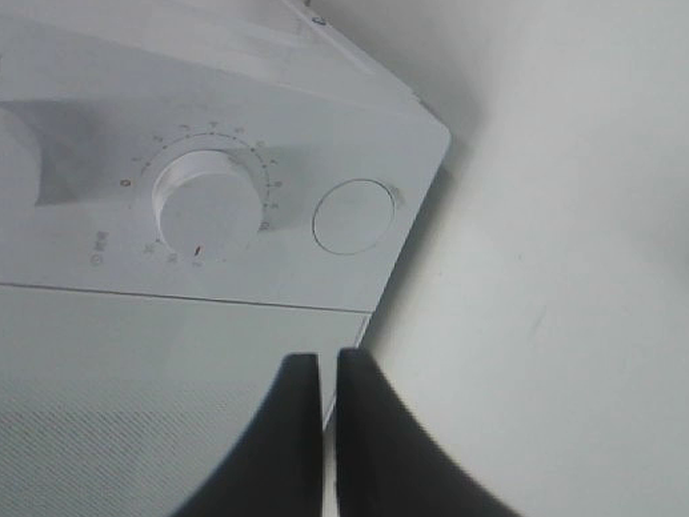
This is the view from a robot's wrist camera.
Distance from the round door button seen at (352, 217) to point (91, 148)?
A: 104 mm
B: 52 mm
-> A
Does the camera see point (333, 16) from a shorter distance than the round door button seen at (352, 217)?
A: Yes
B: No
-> B
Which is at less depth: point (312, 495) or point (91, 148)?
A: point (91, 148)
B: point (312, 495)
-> B
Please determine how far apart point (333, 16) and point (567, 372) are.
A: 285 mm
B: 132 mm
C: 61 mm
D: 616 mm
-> A
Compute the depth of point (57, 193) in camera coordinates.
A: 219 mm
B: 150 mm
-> A
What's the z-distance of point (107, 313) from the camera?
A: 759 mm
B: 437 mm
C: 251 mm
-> C
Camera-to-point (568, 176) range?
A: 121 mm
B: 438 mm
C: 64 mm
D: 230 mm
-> D
